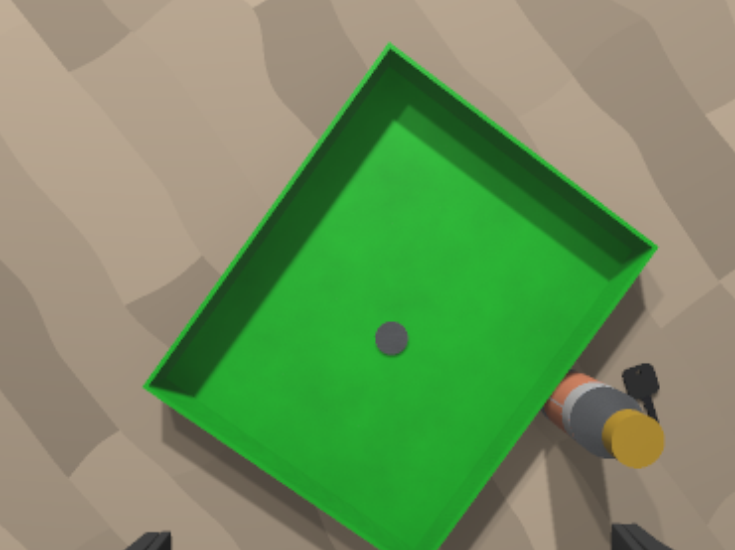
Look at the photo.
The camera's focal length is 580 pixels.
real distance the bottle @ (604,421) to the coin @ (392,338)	160 mm
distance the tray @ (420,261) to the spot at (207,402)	187 mm
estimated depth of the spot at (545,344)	420 mm
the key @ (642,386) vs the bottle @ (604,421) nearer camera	The bottle
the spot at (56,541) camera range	427 mm
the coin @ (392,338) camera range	420 mm
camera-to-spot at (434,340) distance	421 mm
